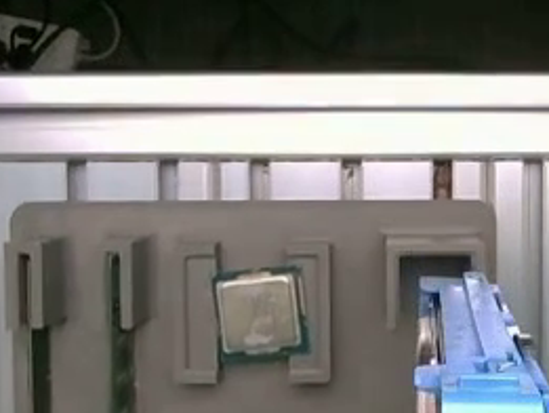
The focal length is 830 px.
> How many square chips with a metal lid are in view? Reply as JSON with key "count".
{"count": 1}
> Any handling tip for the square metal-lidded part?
Grip it by the edges
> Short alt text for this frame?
Processor chip on a grey fixture, from above
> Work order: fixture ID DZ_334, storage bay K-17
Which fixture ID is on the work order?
DZ_334
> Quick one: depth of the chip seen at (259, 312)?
Somewhere near 35.2 cm.
